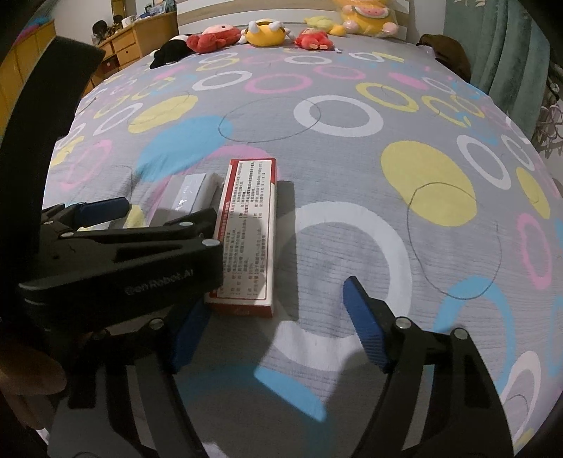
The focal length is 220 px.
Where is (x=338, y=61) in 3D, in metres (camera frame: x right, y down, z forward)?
(0.131, -0.380, 0.380)

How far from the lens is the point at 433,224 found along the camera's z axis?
136 millimetres

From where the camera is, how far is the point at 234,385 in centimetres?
8.9

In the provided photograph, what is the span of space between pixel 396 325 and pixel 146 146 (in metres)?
0.277

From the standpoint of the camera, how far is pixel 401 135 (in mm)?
198

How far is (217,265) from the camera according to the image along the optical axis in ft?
0.264

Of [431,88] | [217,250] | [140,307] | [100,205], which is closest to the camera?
[140,307]

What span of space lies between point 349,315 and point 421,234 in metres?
0.084

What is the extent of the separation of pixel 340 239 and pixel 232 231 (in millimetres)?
67

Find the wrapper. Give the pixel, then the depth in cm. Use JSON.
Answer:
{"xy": [187, 194], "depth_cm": 14.2}

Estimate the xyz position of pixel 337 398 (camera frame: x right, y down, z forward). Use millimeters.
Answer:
(29, 88, 82)

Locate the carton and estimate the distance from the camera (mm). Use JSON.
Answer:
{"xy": [250, 233], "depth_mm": 111}

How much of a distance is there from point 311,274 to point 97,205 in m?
0.170

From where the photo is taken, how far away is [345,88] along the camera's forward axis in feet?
0.883

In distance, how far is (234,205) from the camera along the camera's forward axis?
0.400 ft

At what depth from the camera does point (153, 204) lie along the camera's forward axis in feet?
0.510

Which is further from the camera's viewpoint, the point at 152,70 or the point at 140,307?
the point at 152,70

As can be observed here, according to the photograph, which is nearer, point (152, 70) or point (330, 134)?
point (330, 134)

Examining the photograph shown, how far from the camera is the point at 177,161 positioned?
0.183 meters
